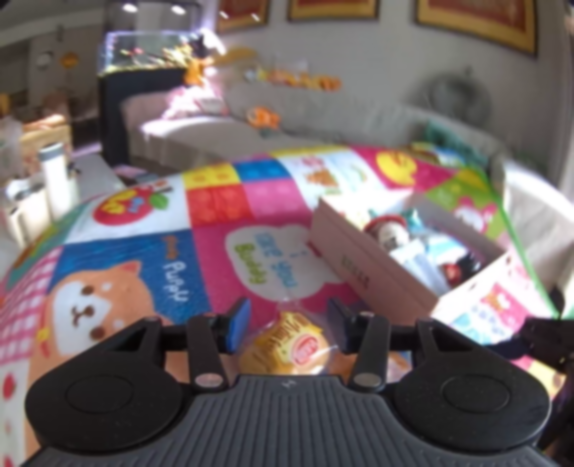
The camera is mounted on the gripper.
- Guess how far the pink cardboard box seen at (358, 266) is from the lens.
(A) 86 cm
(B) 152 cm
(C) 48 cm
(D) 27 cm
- (D) 27 cm
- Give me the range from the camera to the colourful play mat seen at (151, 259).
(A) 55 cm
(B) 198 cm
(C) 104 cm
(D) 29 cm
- (D) 29 cm
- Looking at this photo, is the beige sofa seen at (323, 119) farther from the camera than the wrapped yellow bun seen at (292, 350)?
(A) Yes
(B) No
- (A) Yes
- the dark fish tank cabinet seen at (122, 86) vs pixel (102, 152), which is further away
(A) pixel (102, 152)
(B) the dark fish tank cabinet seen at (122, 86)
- (A) pixel (102, 152)
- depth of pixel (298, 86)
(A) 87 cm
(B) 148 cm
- (B) 148 cm
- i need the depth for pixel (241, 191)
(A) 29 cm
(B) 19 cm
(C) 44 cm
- (C) 44 cm
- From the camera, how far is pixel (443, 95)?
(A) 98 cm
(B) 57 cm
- (A) 98 cm
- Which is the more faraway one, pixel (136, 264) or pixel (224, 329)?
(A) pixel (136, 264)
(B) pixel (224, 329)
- (A) pixel (136, 264)
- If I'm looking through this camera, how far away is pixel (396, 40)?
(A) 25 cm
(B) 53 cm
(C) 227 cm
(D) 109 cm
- (D) 109 cm
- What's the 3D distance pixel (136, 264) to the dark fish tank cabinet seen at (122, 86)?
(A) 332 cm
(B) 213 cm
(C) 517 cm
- (B) 213 cm
